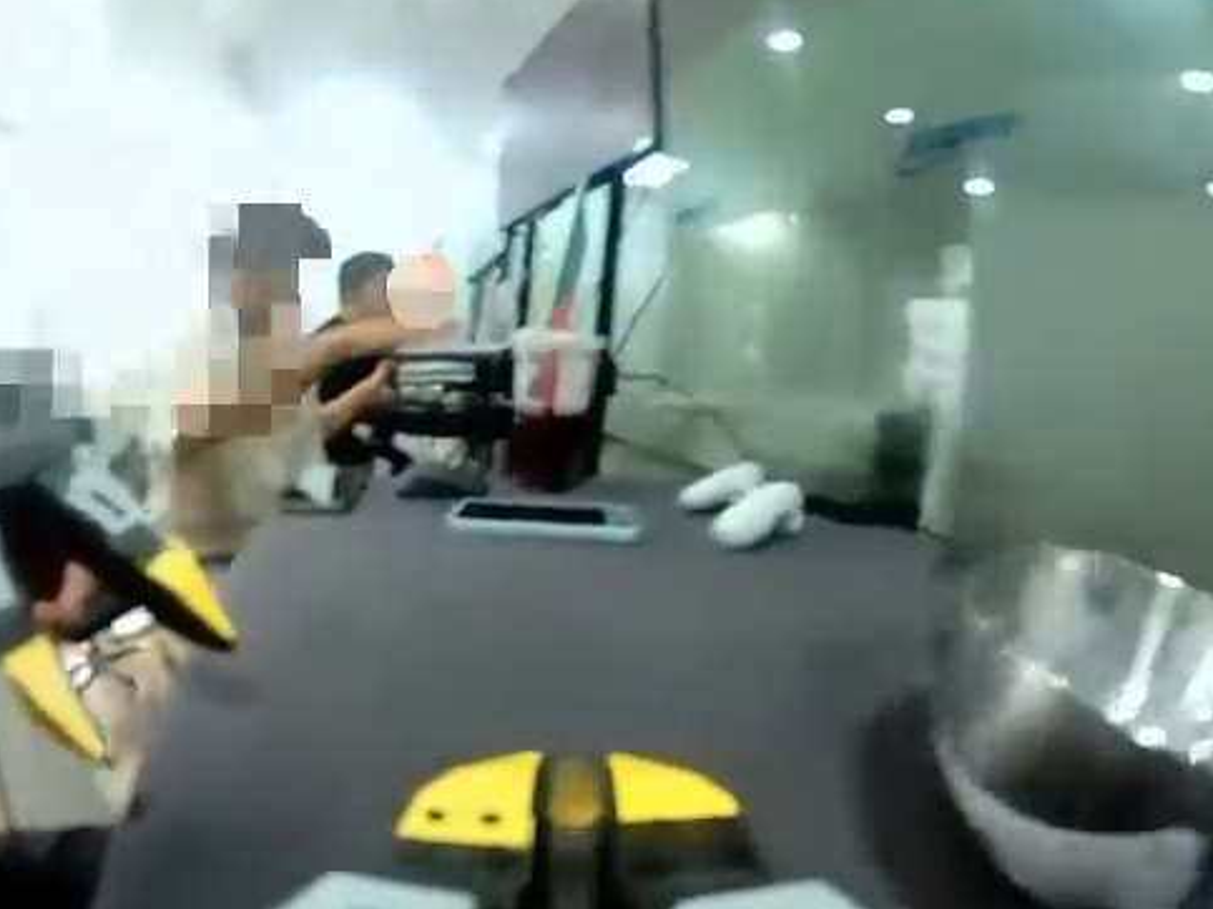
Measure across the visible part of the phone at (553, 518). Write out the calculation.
Actual size ≈ 16.8 cm
Opposite edges: (450, 513), (641, 524)
Size in pixels = √((641 - 450)² + (524 - 513)²) = 191 px
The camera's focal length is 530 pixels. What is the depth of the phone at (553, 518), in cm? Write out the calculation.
Distance = focal length · actual size / size in pixels = 530 · 16.8 / 191 = 46.6 cm
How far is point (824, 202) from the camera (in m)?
0.66
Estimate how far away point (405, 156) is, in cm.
212.2
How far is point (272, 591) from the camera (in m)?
0.29
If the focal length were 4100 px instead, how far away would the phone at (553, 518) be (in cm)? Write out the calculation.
Distance = focal length · actual size / size in pixels = 4100 · 16.8 / 191 = 360.6 cm
